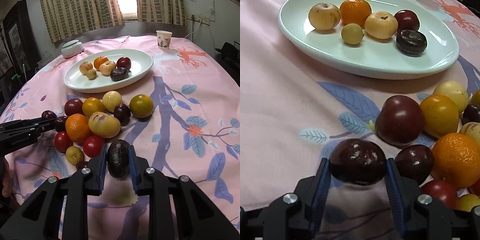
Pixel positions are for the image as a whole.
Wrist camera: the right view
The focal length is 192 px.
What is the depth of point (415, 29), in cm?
24.8
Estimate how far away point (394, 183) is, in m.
0.094
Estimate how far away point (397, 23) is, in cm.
24.4
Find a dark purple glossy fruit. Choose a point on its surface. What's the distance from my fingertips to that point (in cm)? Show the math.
Where the fingertips would meet: pixel (356, 164), depth ≈ 13.1 cm
Dark purple glossy fruit: pixel (357, 165), depth ≈ 10.2 cm
Forward = object depth - fingertip depth = 10.2 - 13.1 = -2.9 cm
Right of the fingertips ≈ 0.1 cm
Down from the fingertips ≈ -0.6 cm
Distance = sqrt(forward^2 + right^2 + down^2) = sqrt((-2.9)^2 + 0.1^2 + (-0.6)^2) = 3.0 cm
